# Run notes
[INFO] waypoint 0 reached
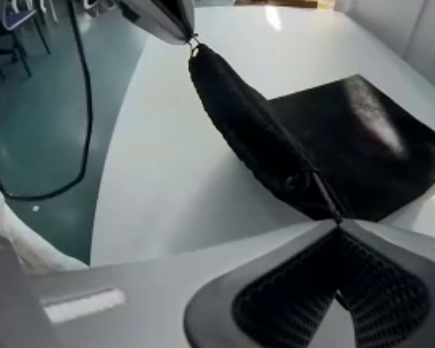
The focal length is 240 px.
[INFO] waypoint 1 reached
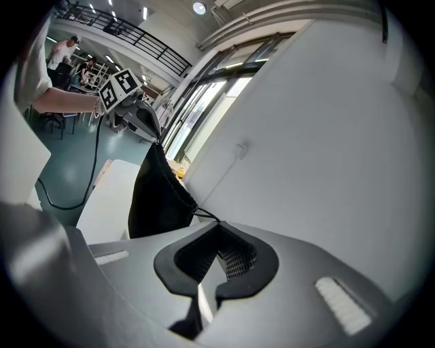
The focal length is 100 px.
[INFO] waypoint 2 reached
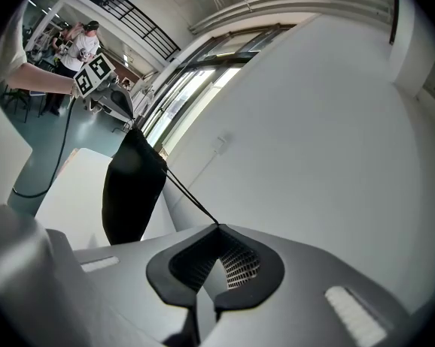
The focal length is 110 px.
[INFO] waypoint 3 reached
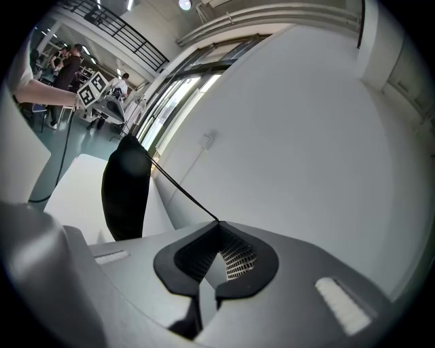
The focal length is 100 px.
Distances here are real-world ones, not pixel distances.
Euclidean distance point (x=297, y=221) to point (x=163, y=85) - 493 cm.
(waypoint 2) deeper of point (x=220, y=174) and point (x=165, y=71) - Point (x=165, y=71).
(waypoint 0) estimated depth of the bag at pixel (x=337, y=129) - 32 cm.
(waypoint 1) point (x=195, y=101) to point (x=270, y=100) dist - 223 cm.
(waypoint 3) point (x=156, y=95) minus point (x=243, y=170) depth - 235 cm.
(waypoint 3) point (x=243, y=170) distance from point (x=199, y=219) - 39 cm.
